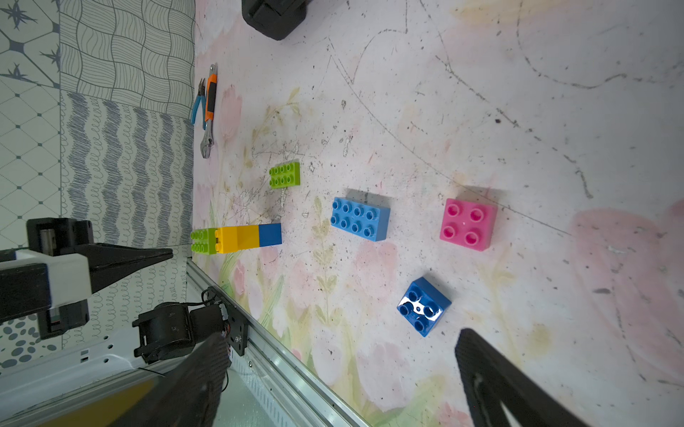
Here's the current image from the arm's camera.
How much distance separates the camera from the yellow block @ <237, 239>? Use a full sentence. From the lens, the yellow block @ <237, 239> is about 0.318 m away.
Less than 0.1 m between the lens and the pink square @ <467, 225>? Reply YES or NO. NO
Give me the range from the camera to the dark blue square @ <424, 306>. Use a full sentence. The camera is separated from the dark blue square @ <424, 306> by 0.200 m.
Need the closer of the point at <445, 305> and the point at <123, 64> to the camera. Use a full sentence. The nearer to the camera, of the point at <445, 305> and the point at <123, 64>, is the point at <445, 305>.
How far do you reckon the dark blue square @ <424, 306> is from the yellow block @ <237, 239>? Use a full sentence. As the crow flies, the dark blue square @ <424, 306> to the yellow block @ <237, 239> is 0.241 m.
